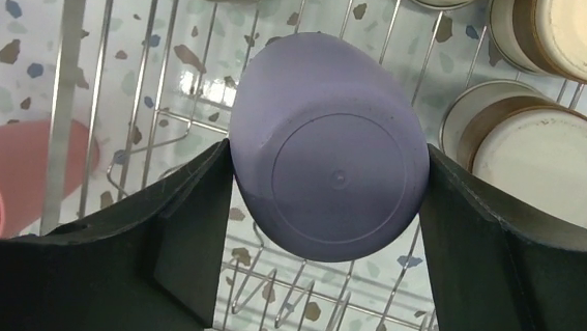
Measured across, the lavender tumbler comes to 5.4 cm.
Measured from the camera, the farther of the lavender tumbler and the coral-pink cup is the coral-pink cup.
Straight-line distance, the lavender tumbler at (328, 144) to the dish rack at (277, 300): 29.3 cm.
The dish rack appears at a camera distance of 35.2 cm.
